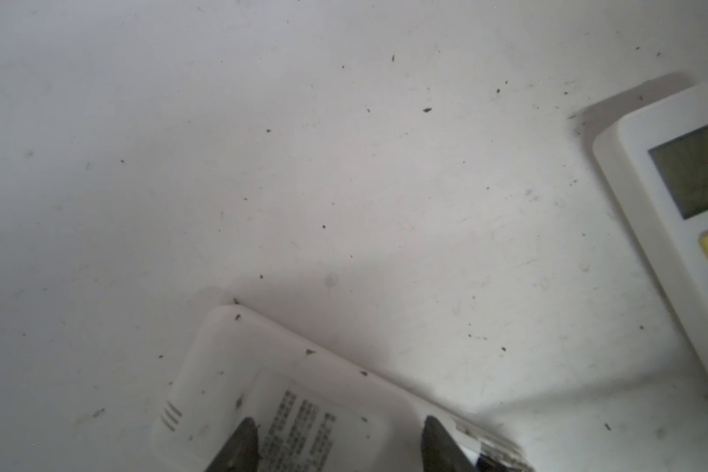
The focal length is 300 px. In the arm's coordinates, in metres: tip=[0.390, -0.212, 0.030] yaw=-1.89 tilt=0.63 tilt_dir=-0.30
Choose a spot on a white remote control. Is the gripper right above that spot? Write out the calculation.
White remote control: pixel (682, 156)
Going straight down, the gripper lands at: (335, 427)
Error right in the image ≈ 0.129 m
Error up in the image ≈ 0.087 m
Image right, in the arm's axes = (cos(yaw), sin(yaw)) = (cos(-1.89), sin(-1.89)) = (-0.314, -0.949)
Image up, in the arm's axes = (-sin(yaw), cos(yaw)) = (0.949, -0.314)
Move = error right · image right + error up · image up = 0.129 · (-0.314, -0.949) + 0.087 · (0.949, -0.314) = (0.042, -0.150) m
Goal = tip + move = (0.390, -0.212) + (0.042, -0.150) = (0.432, -0.362) m
Distance to move = √(0.042² + (-0.150)²) = 0.156 m
Lined up (within 0.02 m)? 0.156 ≥ 0.02, so no
